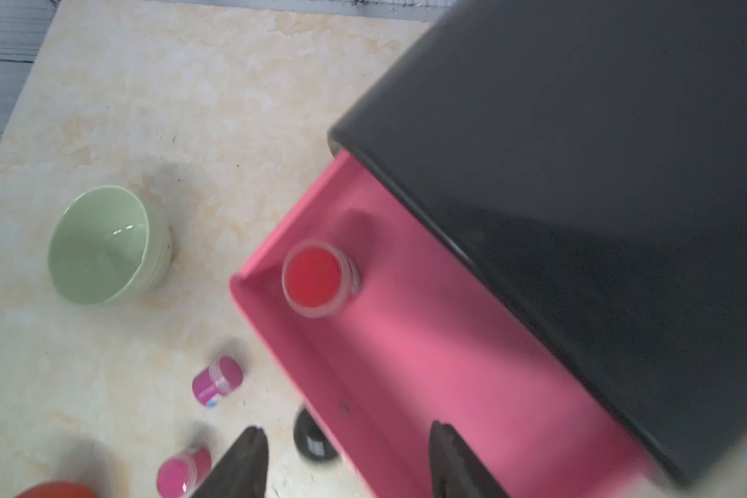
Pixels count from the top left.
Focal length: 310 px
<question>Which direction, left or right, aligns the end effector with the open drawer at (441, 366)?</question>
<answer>Right</answer>
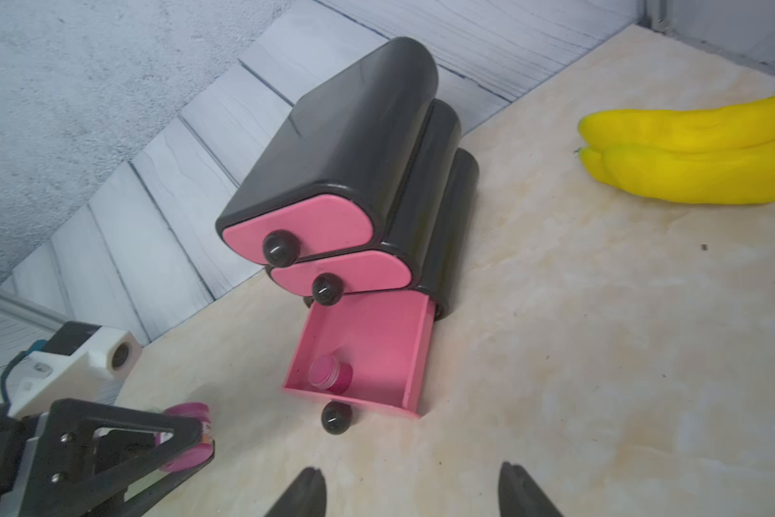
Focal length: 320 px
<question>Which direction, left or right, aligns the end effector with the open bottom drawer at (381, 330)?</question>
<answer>Left</answer>
